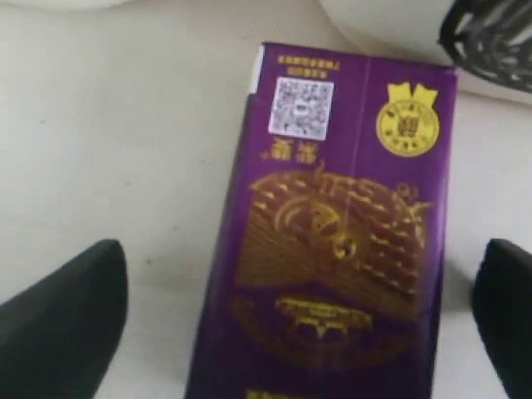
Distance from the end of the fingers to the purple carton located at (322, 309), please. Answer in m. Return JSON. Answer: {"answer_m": 0.020}
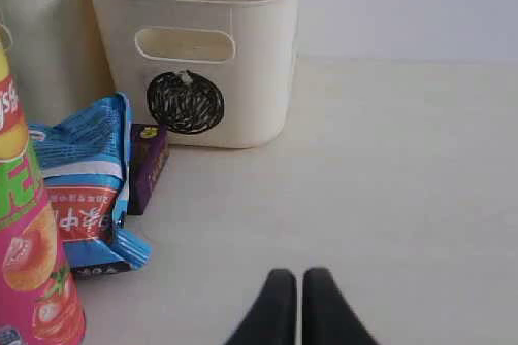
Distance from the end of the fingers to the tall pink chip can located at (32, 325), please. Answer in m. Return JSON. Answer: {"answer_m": 0.200}
